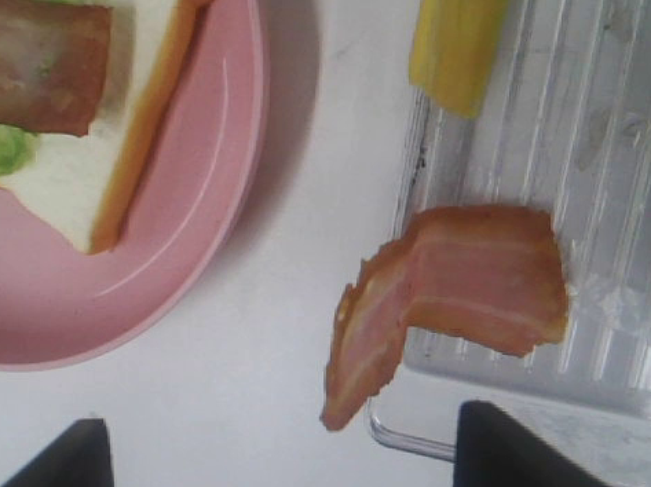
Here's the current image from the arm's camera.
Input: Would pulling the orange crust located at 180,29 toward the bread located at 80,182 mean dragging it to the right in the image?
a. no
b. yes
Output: a. no
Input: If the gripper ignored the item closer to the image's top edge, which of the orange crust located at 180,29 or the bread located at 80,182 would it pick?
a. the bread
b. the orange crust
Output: a. the bread
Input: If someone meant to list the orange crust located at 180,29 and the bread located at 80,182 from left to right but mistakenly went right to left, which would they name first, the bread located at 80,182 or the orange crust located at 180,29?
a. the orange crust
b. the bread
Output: a. the orange crust
